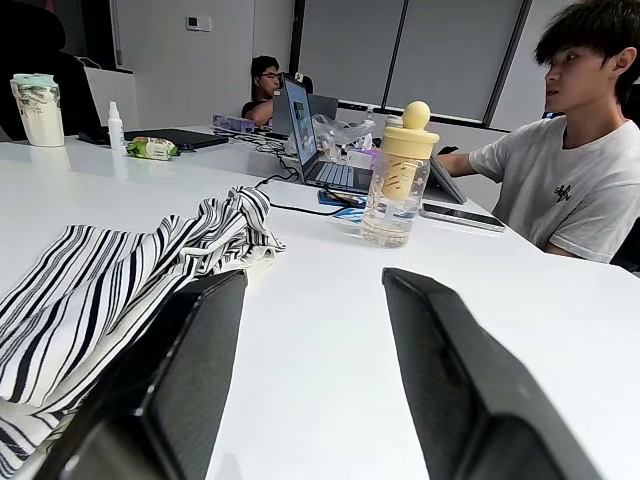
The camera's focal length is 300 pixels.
Of the yellow lid at (412, 142) and the cup at (36, 92), nearest the camera position is the yellow lid.
The longest visible dimension of the cup at (36, 92) is 0.151 m.
